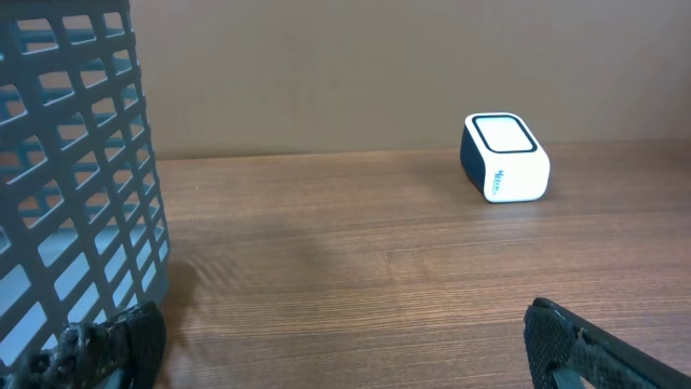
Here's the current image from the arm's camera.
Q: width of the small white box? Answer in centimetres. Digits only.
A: 11.4
